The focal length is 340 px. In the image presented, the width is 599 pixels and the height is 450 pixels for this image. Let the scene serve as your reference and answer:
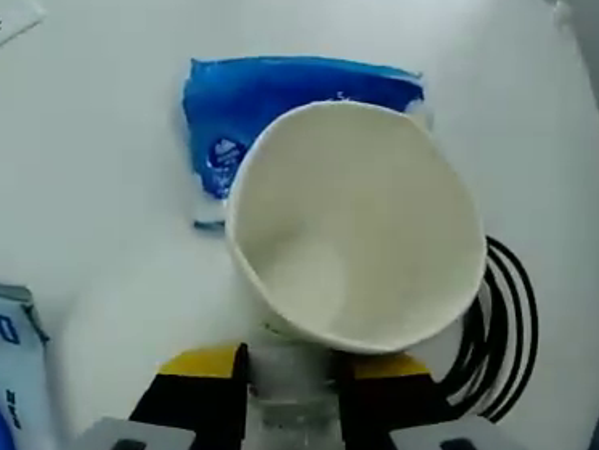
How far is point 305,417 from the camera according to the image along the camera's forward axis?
5.41 inches

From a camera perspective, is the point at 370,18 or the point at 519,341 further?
the point at 370,18

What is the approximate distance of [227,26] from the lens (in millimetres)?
215

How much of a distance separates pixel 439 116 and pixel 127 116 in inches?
8.67

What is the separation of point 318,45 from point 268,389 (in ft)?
0.749

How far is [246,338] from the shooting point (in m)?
0.146

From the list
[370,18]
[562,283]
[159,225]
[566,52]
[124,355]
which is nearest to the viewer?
[124,355]

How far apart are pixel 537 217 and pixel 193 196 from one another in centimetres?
25.6

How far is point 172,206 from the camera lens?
15.9cm

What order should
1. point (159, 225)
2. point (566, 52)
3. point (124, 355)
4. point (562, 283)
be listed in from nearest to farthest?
point (124, 355) < point (159, 225) < point (562, 283) < point (566, 52)

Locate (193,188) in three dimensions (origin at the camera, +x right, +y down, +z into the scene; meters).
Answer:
(-0.053, -0.017, 0.165)

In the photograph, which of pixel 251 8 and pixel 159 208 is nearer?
pixel 159 208

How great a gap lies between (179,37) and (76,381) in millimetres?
217

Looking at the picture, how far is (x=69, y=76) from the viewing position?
16.8cm

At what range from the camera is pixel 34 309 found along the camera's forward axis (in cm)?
12.0

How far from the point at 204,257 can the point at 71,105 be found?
0.411 feet

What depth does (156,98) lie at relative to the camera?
0.179 metres

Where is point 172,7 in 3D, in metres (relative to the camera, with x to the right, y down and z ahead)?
(-0.101, -0.163, 0.210)

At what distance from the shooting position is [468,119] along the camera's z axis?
0.250m

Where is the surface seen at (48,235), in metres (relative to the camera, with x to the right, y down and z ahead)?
(-0.124, 0.010, 0.136)

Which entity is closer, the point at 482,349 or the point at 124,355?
the point at 124,355

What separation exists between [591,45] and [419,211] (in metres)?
1.895

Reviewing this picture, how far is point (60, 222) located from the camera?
0.140m
